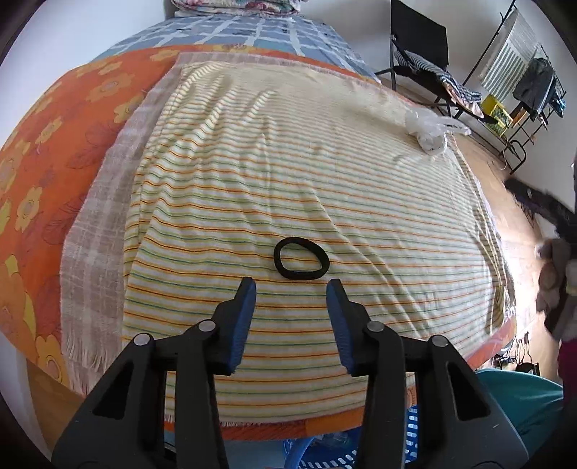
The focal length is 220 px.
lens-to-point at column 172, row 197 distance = 16.4 cm
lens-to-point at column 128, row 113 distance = 21.4 cm
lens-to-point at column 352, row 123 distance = 28.1 cm
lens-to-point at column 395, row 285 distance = 18.0 cm
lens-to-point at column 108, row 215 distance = 14.6 cm
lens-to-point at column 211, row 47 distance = 36.0 cm
